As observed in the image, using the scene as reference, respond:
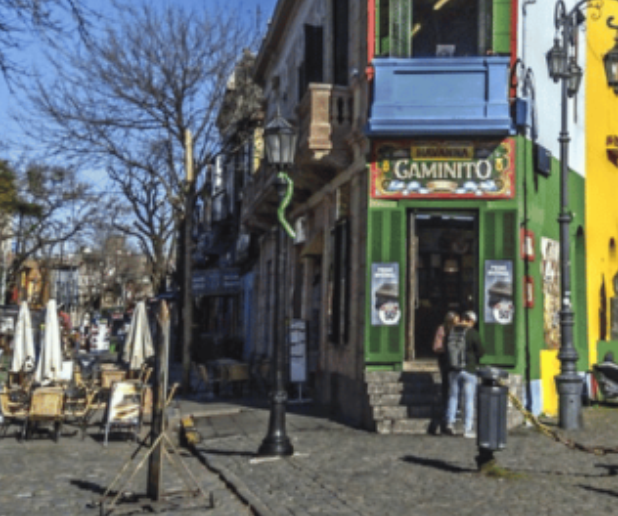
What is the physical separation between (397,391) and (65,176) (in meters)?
27.4

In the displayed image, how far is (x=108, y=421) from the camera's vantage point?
53.3 ft

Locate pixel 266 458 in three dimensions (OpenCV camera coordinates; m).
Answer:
(-0.47, 2.27, 13.19)

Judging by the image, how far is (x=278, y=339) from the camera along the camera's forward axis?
13867 millimetres

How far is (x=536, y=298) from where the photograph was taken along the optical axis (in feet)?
56.0

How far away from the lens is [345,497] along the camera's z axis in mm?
10318

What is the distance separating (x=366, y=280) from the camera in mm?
16640

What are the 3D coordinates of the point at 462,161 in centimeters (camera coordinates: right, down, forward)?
(222, -140, 1651)

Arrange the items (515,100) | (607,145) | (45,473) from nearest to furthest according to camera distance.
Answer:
(45,473) → (515,100) → (607,145)

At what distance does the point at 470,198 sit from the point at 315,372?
6044 millimetres

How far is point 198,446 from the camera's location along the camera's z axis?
48.4 feet

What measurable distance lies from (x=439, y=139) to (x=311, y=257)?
6427 millimetres

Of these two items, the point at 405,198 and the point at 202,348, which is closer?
the point at 405,198

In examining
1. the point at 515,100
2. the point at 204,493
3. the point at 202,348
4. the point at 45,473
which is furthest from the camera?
the point at 202,348

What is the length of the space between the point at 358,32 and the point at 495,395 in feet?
26.9

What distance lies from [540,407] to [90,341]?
36.0 metres

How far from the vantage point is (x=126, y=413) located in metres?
16.5

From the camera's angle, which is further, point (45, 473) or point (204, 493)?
point (45, 473)

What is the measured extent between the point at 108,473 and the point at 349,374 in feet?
18.8

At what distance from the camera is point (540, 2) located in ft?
59.0

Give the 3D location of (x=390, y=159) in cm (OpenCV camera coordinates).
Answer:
(118, -144, 1668)

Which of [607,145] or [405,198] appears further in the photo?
[607,145]

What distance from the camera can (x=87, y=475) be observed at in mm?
12669
